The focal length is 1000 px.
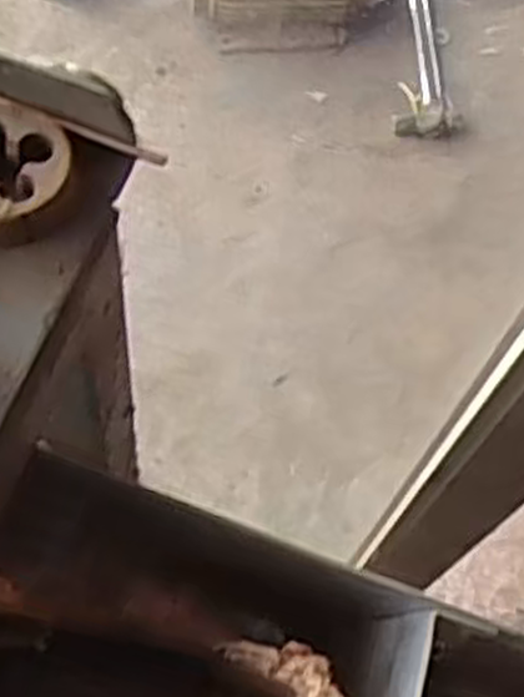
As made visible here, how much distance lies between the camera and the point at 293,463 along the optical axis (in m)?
1.20

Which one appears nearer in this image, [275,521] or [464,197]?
[275,521]

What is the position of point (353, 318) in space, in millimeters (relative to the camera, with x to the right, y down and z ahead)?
(118, -39, 1292)

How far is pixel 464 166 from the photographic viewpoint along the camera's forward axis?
1.38 meters

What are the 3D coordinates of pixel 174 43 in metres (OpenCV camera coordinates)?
(-0.131, -0.454, 1.466)

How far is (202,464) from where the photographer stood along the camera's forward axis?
1185 mm

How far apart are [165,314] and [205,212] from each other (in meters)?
0.16

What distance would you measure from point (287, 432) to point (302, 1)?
0.59 m

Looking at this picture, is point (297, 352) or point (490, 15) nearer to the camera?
point (297, 352)

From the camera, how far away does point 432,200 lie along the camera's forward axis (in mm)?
1353

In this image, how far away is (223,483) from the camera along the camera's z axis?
1183mm

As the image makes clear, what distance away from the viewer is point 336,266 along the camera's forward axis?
4.324 feet

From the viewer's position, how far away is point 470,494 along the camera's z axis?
62.9 cm

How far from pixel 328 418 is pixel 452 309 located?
22.5 cm

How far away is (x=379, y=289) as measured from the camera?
1.31 m

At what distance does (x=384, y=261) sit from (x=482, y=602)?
0.45 m

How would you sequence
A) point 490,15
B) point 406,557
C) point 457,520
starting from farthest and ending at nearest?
point 490,15
point 406,557
point 457,520

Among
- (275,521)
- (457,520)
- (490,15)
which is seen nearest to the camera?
(457,520)

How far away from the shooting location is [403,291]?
131.2 centimetres

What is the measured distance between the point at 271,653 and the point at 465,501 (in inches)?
17.11

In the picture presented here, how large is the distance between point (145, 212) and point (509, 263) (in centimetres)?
48.7

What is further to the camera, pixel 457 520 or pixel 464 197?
pixel 464 197

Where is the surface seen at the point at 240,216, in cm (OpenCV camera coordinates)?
(-2.9, -17.6, 132.0)
